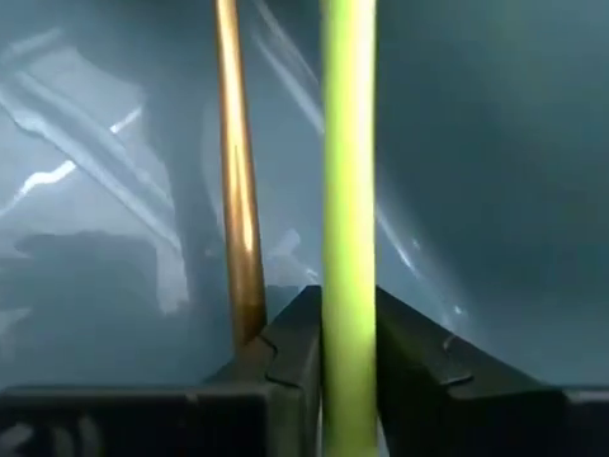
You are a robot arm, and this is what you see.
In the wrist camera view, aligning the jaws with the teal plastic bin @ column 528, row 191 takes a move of 0.058 m to the right and 0.024 m up.
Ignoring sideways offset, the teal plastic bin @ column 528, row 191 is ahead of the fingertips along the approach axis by 0.023 m.
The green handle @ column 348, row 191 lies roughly 0.044 m from the fingertips.
